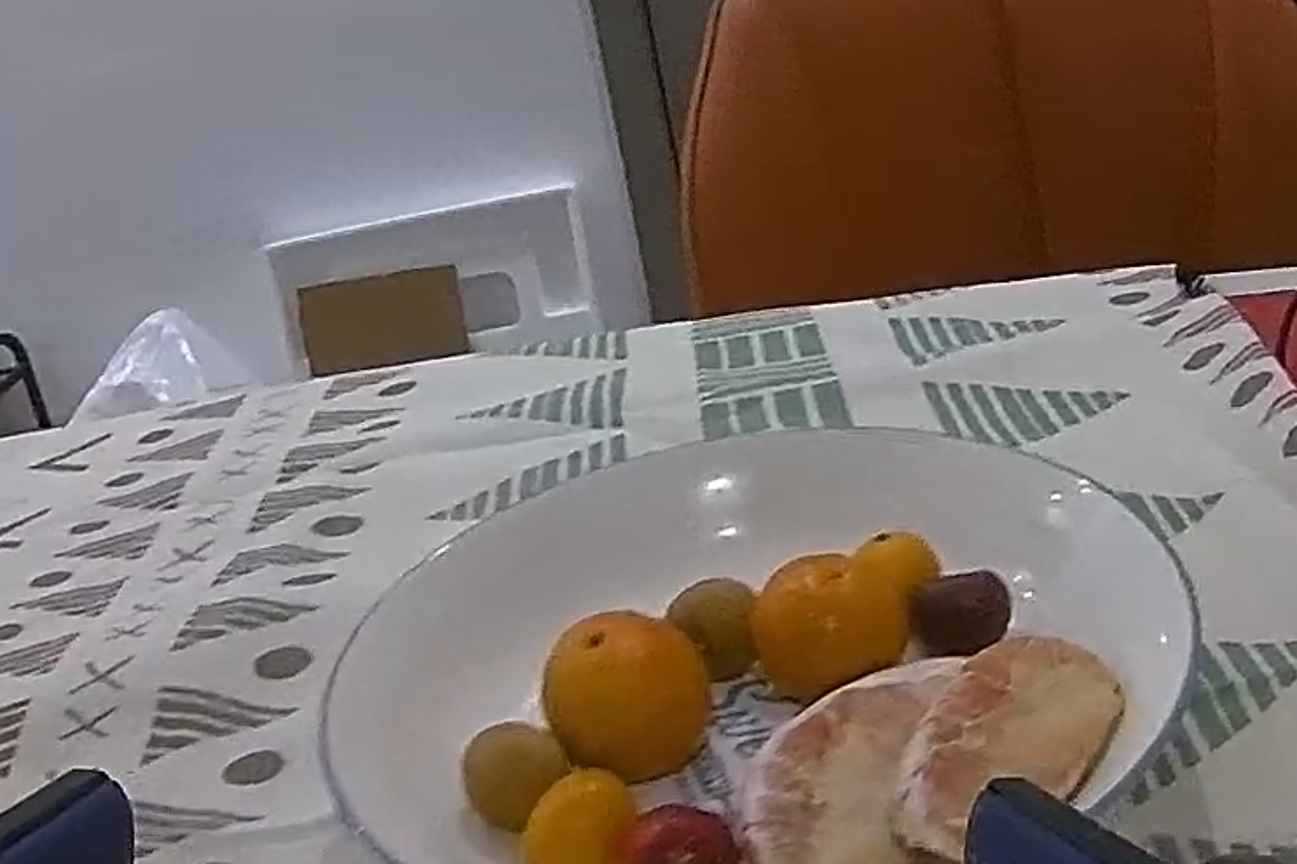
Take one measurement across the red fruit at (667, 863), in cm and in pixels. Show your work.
Actual span: about 2.4 cm
Edges: (624, 863), (739, 863)
Span in pixels = 739 - 624 = 115 px
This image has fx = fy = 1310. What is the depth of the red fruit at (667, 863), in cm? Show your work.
Depth = focal length * actual span / span in pixels = 1310 * 2.4 / 115 = 27.3 cm
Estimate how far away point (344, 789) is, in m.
0.277
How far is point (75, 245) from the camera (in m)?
1.936
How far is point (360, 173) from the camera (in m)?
1.833
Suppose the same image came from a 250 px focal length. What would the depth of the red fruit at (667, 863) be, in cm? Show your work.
Depth = focal length * actual span / span in pixels = 250 * 2.4 / 115 = 5.2 cm
